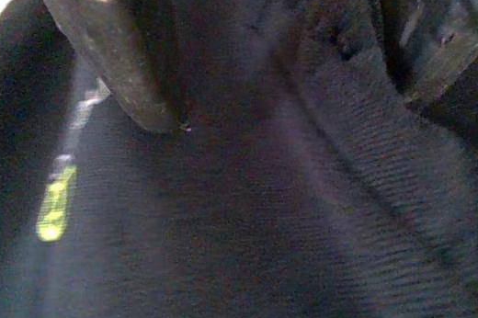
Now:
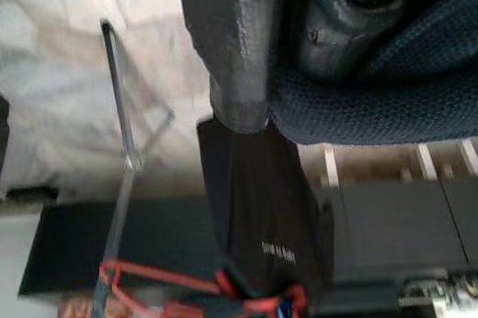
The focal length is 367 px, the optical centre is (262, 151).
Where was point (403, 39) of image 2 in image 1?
on the gripper
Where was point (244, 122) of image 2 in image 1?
on the gripper
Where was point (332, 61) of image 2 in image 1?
on the gripper
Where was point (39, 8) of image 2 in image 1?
out of view
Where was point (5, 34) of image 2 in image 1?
out of view
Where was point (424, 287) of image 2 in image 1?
out of view
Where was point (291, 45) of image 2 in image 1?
on the gripper
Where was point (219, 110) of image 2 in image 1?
on the gripper
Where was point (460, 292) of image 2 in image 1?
out of view
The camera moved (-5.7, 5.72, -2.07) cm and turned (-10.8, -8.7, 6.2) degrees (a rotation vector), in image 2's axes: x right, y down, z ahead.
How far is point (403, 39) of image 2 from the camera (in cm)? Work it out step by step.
In image 1: it moves with the camera, so can't triangulate
Depth by eye ≈ 6.3 cm
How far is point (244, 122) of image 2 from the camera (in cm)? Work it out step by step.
In image 1: it moves with the camera, so can't triangulate
Depth by eye ≈ 8.6 cm
